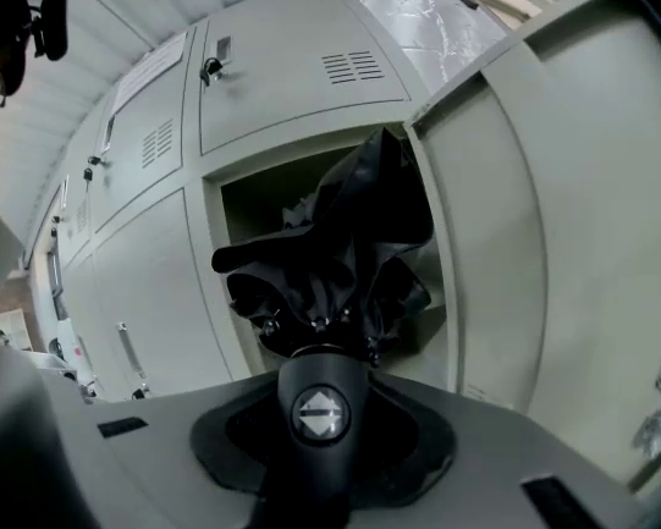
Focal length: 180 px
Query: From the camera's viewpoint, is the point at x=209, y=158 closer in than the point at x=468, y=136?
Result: No.
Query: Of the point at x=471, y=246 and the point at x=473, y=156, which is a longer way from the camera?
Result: point at x=471, y=246
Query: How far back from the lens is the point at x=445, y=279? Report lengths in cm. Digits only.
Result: 18.0
